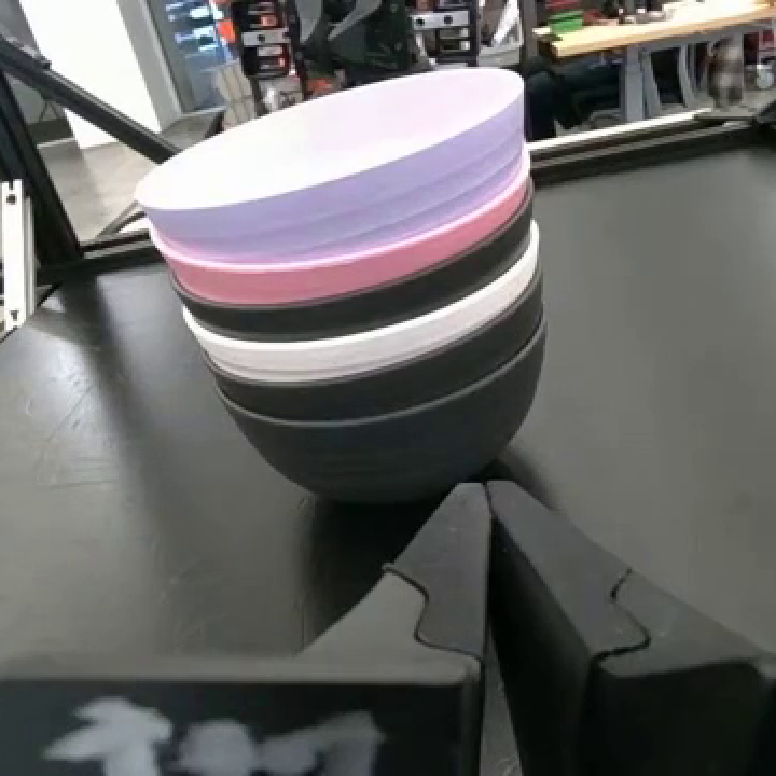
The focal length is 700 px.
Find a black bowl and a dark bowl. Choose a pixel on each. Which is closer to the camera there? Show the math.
Black bowl: pixel (348, 313), depth ≈ 23.5 cm
Dark bowl: pixel (395, 455), depth ≈ 26.5 cm
Compare the depths: 23.5 < 26.5
Closer: black bowl
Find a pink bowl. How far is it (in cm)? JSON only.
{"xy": [242, 283], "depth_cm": 23.2}
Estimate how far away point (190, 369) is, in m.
0.501
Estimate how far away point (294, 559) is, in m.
0.315
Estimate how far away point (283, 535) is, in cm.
32.9
